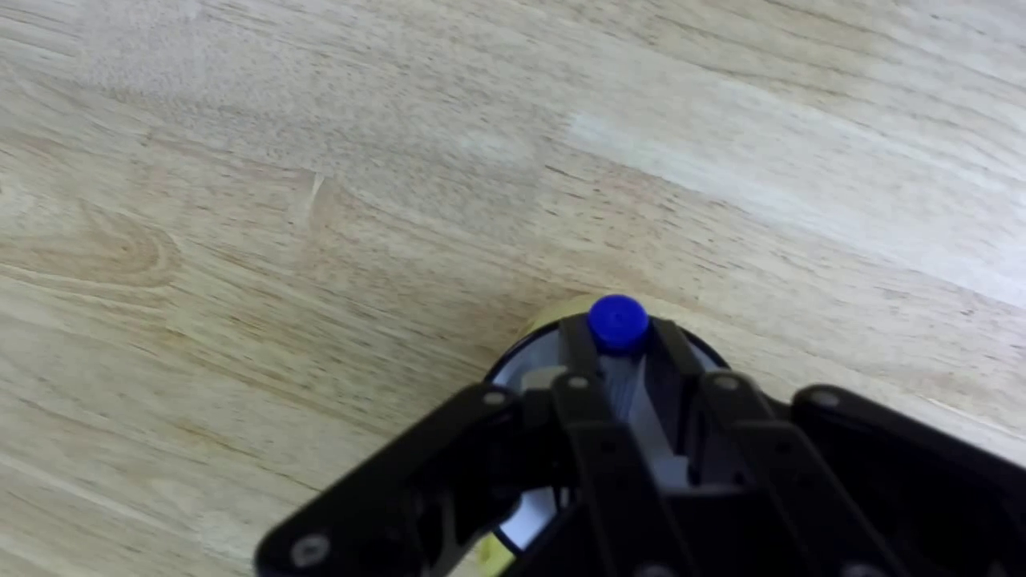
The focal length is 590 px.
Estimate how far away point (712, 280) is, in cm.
27.1
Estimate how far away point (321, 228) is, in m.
0.280
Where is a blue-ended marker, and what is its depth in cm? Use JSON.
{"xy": [618, 317], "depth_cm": 16.5}
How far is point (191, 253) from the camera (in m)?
0.286
